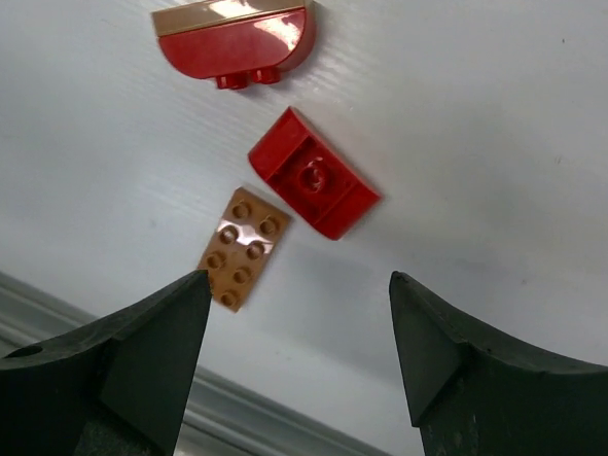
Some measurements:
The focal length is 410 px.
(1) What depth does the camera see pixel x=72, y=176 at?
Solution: roughly 226 mm
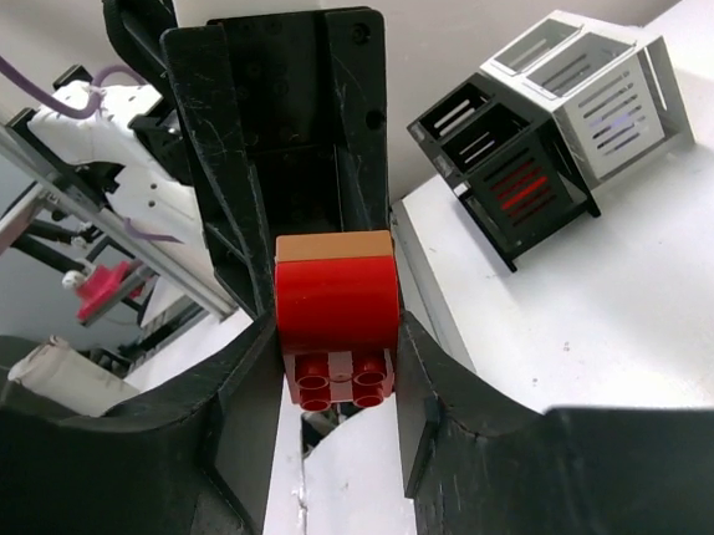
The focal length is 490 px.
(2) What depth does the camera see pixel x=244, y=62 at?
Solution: roughly 185 mm
